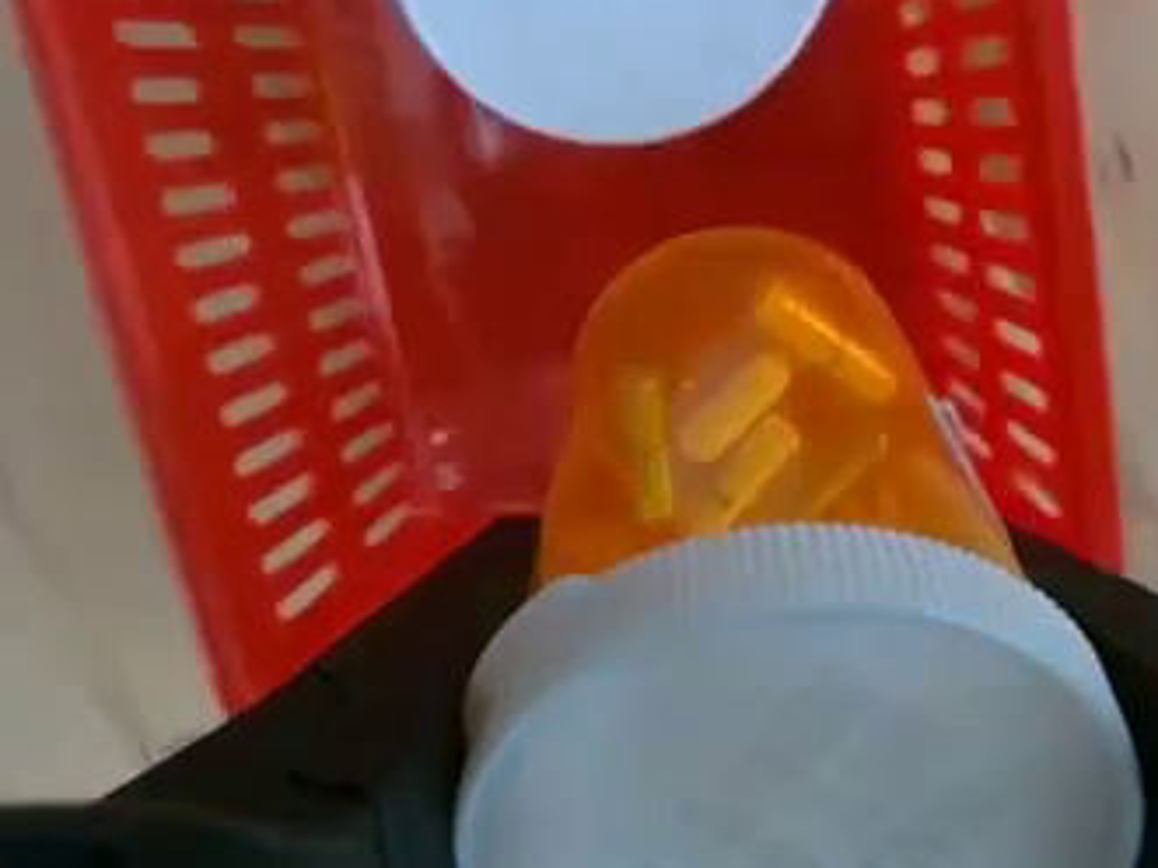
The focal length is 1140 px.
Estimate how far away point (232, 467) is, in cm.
14.4
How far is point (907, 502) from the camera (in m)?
0.08
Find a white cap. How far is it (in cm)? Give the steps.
Pixel: (802, 796)
Opposite edges: (474, 759), (1131, 759)
Span in the image = 1131 - 474 = 657 px
Physical span ≈ 4.0 cm
Distance = focal length × physical span / span in the image = 1140 × 4.0 / 657 = 6.9 cm
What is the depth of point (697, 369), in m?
0.10
